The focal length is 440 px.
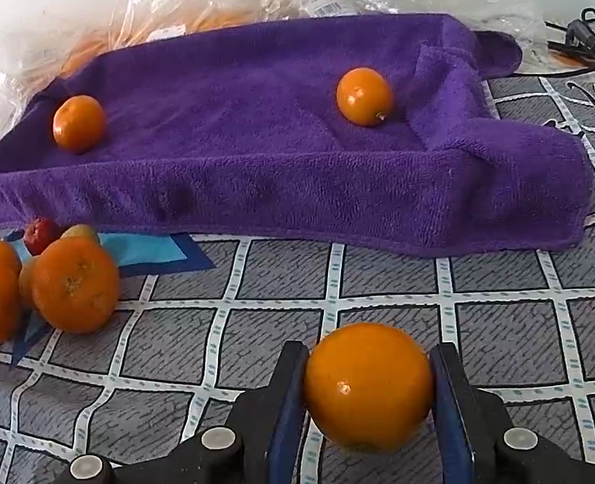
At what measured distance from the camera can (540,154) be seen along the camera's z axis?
14.9cm

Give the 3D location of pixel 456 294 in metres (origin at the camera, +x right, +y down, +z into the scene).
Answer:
(0.058, 0.019, 0.154)

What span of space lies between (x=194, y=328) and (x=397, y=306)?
0.256ft

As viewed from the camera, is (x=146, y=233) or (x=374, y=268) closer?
(x=374, y=268)

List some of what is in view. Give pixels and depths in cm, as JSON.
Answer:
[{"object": "small red fruit", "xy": [41, 235], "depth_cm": 21.6}, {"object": "towel", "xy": [253, 127], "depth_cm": 26.8}]

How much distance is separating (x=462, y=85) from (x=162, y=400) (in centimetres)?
19.7

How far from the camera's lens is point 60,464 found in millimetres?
132

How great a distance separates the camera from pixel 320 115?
26.1cm

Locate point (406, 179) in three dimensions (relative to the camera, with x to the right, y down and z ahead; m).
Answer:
(0.040, -0.023, 0.162)

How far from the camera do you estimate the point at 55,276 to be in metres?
0.163

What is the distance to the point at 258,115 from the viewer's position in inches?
10.91

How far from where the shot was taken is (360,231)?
0.179 m

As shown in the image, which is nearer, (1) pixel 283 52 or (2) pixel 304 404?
(2) pixel 304 404

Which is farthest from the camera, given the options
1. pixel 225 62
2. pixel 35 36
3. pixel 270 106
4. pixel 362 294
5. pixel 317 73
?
pixel 35 36

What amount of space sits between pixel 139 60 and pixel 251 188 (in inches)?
10.49

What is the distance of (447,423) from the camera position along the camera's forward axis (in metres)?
0.086

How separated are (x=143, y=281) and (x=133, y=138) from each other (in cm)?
14.2

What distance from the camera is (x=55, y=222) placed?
0.229 meters
